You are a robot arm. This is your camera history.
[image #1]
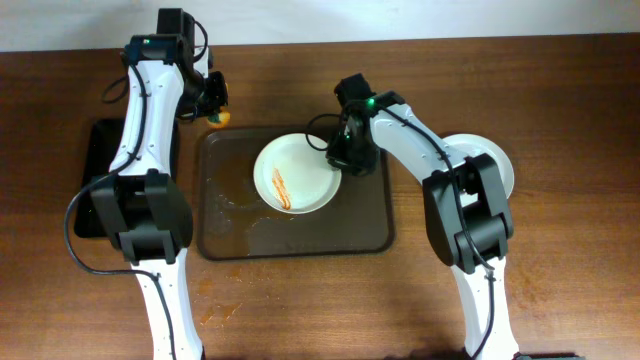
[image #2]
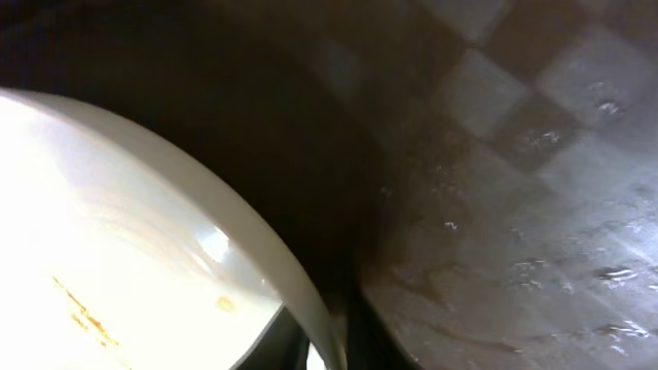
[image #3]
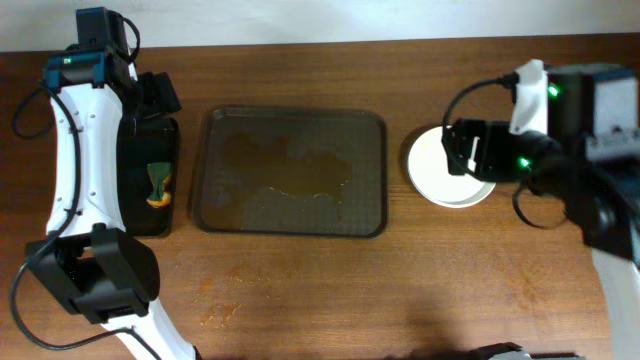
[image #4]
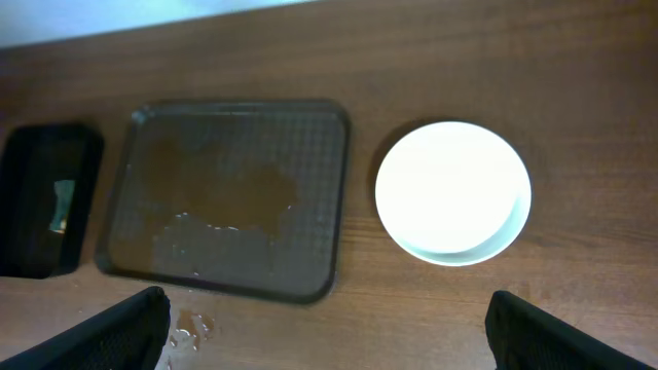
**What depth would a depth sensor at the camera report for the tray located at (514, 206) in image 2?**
Close to 7 cm.

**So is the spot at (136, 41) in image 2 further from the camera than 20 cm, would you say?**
No.

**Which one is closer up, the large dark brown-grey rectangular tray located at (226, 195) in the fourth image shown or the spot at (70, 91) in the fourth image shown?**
The large dark brown-grey rectangular tray located at (226, 195) in the fourth image shown is nearer.

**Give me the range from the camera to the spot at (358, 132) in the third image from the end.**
Estimated at 8 cm.

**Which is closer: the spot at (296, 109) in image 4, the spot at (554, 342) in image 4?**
That would be the spot at (554, 342) in image 4.

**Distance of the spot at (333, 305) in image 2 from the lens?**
Around 10 cm.

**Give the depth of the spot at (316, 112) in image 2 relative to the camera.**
The depth is 8 cm.

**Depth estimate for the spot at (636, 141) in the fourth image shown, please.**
Maybe 42 cm.

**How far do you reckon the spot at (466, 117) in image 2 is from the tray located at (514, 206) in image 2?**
Estimated: 2 cm.

